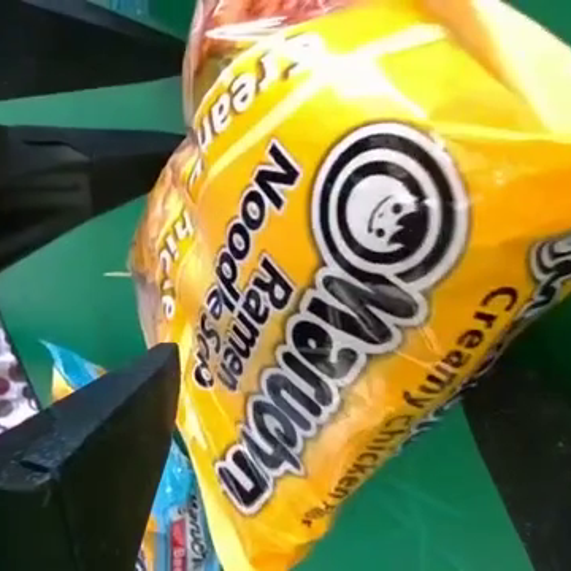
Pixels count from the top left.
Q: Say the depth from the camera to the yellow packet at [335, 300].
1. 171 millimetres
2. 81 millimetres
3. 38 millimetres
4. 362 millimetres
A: 2
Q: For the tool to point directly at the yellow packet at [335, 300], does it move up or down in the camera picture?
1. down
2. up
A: 2
